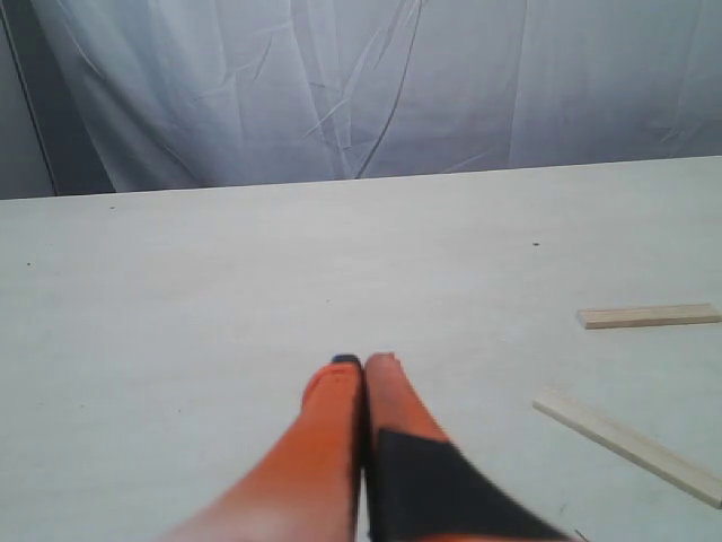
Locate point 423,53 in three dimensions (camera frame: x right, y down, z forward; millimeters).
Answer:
(86, -260, 754)

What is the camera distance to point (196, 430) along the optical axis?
34.7cm

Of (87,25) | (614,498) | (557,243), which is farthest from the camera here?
(87,25)

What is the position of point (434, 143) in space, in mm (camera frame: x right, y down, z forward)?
(112, -152, 825)

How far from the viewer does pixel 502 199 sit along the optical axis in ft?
2.132

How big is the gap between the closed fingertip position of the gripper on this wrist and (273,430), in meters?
0.247

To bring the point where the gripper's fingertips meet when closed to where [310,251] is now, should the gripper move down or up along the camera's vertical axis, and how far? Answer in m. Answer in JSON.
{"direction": "up", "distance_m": 0.027}

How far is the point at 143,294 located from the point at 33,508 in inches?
7.97

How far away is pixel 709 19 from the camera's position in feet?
2.505

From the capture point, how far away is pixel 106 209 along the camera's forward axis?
0.621 m

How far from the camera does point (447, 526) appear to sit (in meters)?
0.061

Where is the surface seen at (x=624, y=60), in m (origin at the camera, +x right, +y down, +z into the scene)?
(0.372, -0.261, 0.788)

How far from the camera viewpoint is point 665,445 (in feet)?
1.103

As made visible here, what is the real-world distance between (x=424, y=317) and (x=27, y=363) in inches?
11.60

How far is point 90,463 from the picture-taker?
326 mm

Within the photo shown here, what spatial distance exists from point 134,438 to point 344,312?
0.179 meters

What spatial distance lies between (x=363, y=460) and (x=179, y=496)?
0.246 meters

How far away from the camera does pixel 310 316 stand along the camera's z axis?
448mm

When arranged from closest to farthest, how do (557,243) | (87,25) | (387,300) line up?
(387,300) < (557,243) < (87,25)

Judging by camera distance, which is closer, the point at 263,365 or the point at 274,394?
the point at 274,394

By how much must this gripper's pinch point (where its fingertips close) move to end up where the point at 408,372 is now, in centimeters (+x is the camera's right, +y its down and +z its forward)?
(3.3, 5.7, 27.2)

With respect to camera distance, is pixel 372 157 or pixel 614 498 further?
pixel 372 157

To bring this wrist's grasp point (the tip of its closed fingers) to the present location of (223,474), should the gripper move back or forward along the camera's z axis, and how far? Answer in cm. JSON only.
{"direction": "forward", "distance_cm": 19.9}

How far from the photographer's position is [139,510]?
299 mm

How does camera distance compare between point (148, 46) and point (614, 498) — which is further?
point (148, 46)

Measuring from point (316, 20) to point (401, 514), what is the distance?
2.404 ft

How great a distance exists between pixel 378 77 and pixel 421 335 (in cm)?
45.2
